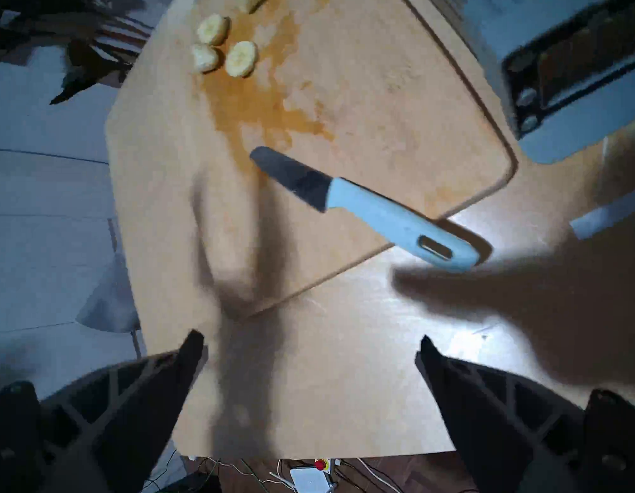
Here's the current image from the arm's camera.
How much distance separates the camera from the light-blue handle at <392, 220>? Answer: Looks like 18.4 centimeters.
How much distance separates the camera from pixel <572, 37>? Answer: Looks like 8.4 centimeters.
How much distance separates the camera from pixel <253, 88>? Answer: Looks like 26.0 centimeters.
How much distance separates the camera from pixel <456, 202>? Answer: Looks like 16.5 centimeters.
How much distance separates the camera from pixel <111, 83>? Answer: Looks like 132.9 centimeters.
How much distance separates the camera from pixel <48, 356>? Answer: Looks like 155.4 centimeters.
